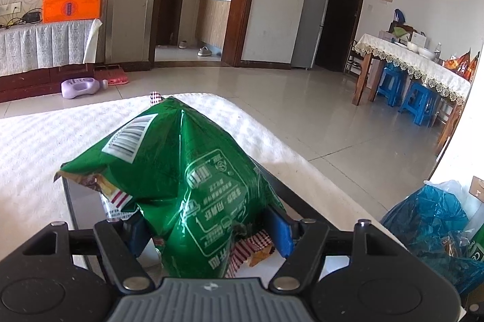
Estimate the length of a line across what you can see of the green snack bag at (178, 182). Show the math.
Physical size ≈ 5.5 cm
Endpoints: (145, 219), (225, 131)
Size in the image = √((225 − 145)² + (219 − 131)²) = 119 px
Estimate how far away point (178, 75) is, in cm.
214.4
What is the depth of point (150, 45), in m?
2.063
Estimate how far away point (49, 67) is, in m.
1.367
